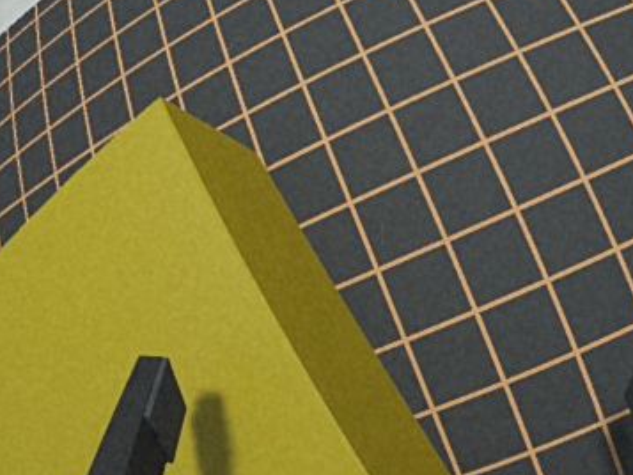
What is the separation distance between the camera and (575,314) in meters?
0.149

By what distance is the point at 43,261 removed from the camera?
0.467 ft

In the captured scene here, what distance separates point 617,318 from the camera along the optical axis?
14.4cm

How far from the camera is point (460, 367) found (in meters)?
0.159

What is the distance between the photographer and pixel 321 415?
0.110 meters

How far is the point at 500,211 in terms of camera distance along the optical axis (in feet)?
0.524

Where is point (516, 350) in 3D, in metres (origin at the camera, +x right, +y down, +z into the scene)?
(0.059, 0.034, 0.153)

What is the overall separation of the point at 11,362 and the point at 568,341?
0.166m

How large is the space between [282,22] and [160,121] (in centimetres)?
8.4

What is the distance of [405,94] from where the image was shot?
0.175 metres

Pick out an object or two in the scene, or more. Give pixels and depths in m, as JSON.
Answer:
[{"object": "box", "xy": [234, 341], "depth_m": 0.119}]

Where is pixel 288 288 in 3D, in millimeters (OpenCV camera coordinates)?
(-7, 13, 136)

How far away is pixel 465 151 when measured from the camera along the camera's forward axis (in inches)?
6.52
